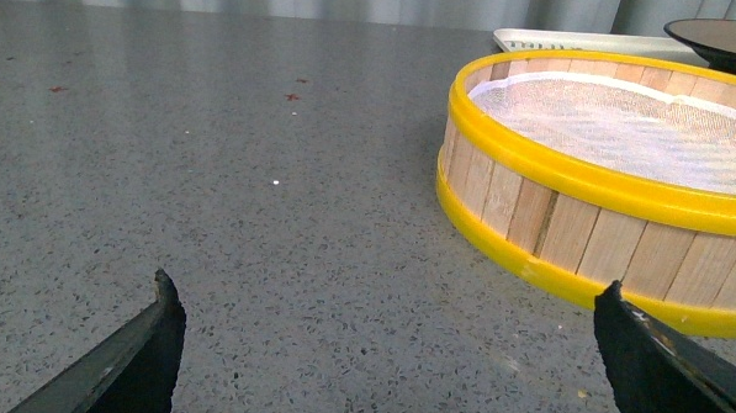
Prompt: From the wrist camera view, is the round wooden-slat steamer basket located at 572,223 on the gripper's left side?
Options: Yes | No
Response: No

Prompt: Tell me how far into the scene the round wooden-slat steamer basket located at 572,223 sits, measured from the camera.
Options: 2.4 inches | 5.7 inches | 3.7 inches | 8.6 inches
Response: 8.6 inches

